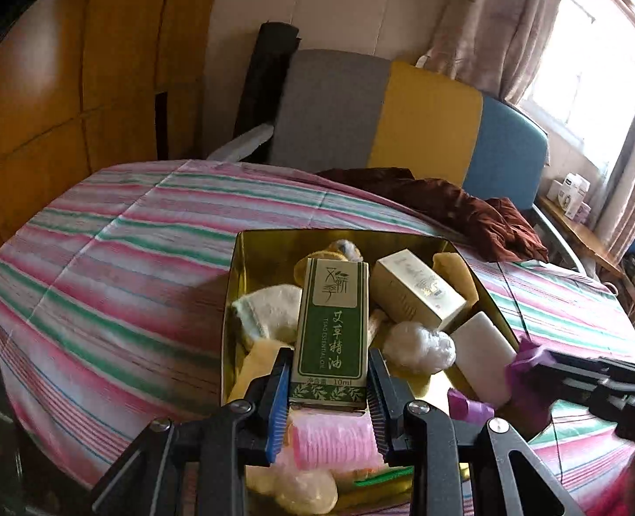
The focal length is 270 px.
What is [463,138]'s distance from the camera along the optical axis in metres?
0.84

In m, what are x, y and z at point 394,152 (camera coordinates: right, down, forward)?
(0.278, -0.394, 0.915)

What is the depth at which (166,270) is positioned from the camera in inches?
11.80

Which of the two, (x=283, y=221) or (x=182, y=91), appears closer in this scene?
(x=283, y=221)

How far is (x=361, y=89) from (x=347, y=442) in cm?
102.7

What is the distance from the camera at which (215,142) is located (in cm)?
128.6

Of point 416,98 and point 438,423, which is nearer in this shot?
point 438,423

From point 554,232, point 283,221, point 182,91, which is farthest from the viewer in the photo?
point 182,91

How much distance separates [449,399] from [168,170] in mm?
648

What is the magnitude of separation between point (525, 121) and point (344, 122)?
77.1 cm

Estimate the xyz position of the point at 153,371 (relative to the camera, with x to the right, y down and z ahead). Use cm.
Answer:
(-15.3, 10.0, 19.9)

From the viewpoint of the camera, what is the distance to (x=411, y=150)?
0.90 meters

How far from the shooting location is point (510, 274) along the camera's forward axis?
1.349ft

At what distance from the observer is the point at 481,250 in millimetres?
425

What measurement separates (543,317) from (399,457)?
464 mm

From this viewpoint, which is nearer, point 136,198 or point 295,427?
point 295,427

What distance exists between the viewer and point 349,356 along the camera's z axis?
0.332 feet

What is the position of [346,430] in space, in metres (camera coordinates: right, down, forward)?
(0.016, 0.098, 0.131)

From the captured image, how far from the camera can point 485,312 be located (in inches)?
10.29

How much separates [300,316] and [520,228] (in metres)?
0.81

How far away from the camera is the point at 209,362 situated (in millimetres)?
220

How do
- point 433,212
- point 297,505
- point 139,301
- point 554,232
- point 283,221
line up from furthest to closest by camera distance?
1. point 554,232
2. point 433,212
3. point 283,221
4. point 139,301
5. point 297,505

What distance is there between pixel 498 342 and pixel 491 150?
3.100 ft
